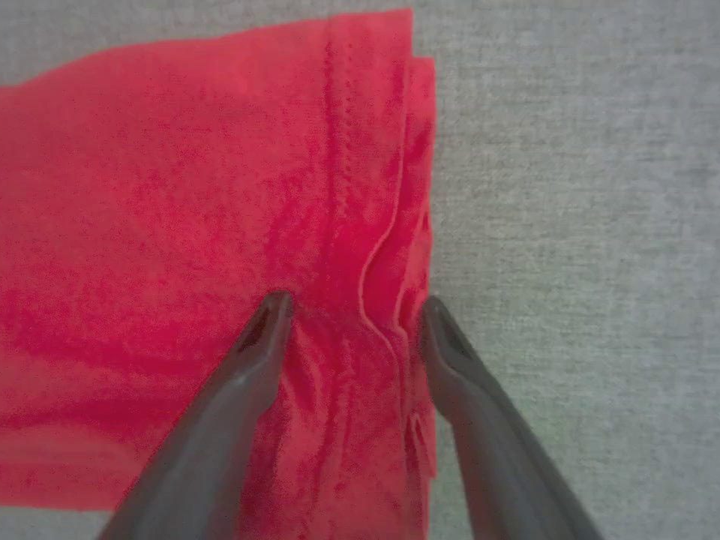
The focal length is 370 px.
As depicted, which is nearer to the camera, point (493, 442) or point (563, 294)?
point (493, 442)

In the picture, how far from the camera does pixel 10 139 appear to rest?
0.298ft

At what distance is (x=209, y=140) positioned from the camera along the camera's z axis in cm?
8.9

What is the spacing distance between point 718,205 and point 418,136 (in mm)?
71

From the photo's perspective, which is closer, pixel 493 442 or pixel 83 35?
pixel 493 442

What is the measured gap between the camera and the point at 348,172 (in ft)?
0.289

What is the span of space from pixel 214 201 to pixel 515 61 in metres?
0.079

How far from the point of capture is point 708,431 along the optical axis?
0.312ft

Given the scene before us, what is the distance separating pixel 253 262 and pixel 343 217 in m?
0.026

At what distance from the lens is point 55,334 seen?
0.102 metres

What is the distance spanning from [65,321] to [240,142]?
0.074 metres

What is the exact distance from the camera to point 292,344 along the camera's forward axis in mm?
98

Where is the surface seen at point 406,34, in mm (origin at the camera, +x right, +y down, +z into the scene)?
(11, -54, 84)

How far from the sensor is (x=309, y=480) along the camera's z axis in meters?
0.103

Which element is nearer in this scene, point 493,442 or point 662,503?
point 493,442

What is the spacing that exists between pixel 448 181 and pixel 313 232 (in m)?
0.035

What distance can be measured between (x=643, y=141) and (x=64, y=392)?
0.169 meters

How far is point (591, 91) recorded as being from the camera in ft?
0.280

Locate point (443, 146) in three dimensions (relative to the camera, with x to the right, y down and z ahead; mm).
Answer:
(20, -30, 90)

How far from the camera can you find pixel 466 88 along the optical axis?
8.8 cm

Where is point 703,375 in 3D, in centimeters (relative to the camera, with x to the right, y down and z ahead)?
(8.5, 2.6, 9.3)
